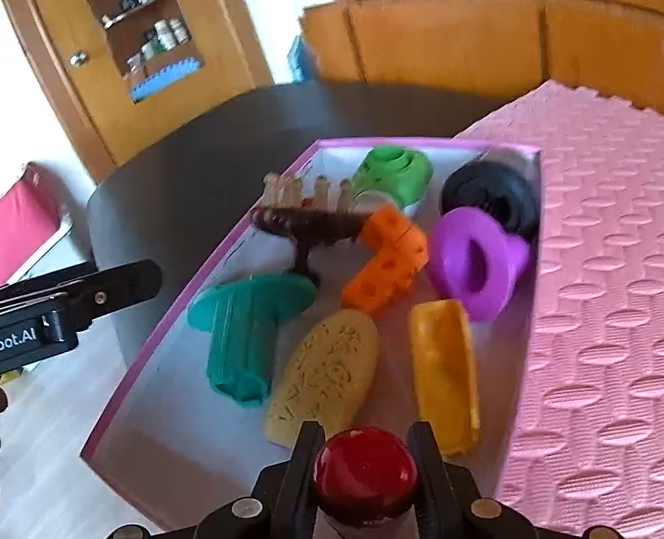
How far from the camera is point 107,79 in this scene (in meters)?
1.44

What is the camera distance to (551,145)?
1.020ft

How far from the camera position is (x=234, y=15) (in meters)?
1.65

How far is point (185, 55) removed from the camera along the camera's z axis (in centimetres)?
234.7

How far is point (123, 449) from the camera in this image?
0.591ft

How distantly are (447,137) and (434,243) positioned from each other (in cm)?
26.5

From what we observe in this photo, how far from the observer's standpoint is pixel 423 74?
0.62 meters

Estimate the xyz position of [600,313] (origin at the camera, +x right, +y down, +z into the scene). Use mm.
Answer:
(145, 19, 179)

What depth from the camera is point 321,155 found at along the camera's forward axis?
33.7 centimetres

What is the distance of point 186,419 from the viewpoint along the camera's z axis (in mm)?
196

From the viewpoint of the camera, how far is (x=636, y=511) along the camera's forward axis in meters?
0.10

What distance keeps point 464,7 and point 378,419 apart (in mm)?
579

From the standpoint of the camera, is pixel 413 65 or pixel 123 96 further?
pixel 123 96

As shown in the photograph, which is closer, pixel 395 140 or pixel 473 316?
pixel 473 316

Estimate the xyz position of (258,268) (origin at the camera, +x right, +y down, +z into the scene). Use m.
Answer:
(-0.051, -0.001, 0.274)

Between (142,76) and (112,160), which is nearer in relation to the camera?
(112,160)

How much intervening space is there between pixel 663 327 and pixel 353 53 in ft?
2.43

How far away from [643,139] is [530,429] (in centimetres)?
34.0

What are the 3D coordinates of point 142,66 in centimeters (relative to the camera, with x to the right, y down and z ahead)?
(-131.3, -143.7, 225.6)

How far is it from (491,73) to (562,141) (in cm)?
27.0

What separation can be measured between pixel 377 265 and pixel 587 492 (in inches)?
5.95

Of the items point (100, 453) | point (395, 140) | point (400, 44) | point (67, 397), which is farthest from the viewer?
point (67, 397)

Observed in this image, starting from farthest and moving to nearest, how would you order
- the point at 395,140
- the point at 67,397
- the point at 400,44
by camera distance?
1. the point at 67,397
2. the point at 400,44
3. the point at 395,140
